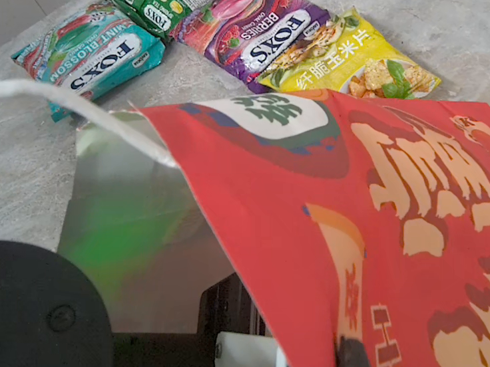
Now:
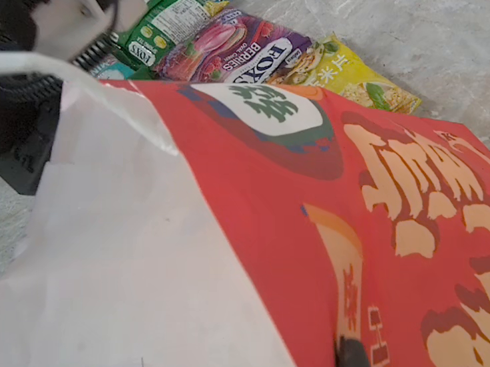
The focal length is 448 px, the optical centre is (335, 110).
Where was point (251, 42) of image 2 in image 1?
[269, 11]
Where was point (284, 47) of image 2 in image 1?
[302, 19]
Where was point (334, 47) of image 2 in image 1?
[355, 21]
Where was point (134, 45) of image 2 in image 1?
[150, 9]
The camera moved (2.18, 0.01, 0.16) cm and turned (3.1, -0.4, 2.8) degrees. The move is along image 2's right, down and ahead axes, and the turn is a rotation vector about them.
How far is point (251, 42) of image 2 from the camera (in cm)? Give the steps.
Same point in image 1: (269, 11)
Lens distortion: small, but non-square pixels can throw off triangulation
Depth by eye ≈ 55.0 cm
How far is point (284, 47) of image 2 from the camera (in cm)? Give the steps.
Same point in image 1: (302, 19)
Lens distortion: small, but non-square pixels can throw off triangulation
Depth by eye ≈ 53.8 cm
